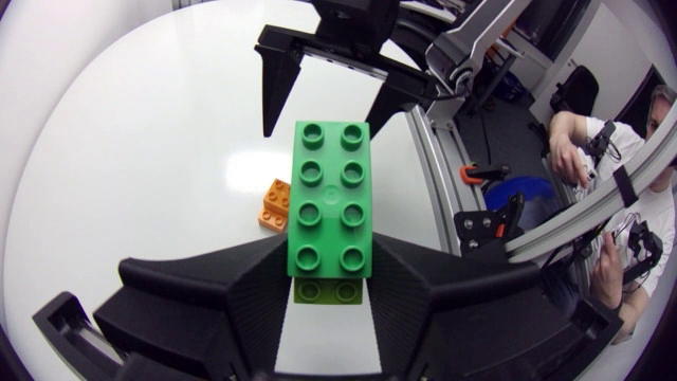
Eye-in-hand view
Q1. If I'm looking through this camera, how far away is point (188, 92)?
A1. 367 millimetres from the camera.

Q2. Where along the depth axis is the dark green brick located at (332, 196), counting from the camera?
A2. Estimated at 94 millimetres.

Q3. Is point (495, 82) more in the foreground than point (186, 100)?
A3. Nope.

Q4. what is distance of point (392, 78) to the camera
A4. About 165 millimetres.

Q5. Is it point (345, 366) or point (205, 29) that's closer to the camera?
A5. Point (345, 366) is closer.

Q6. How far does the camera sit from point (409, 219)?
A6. 316 millimetres, roughly.

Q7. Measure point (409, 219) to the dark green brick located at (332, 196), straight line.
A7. It comes to 255 millimetres.

